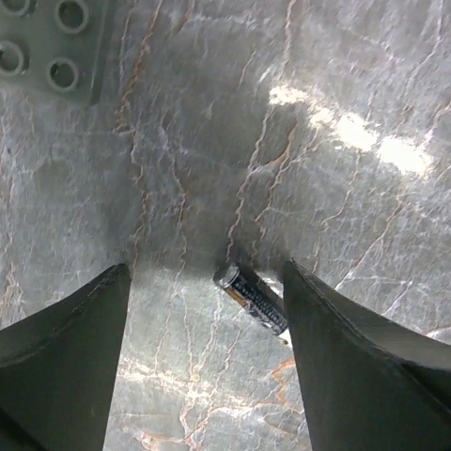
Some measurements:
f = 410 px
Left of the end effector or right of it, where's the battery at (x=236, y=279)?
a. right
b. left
a
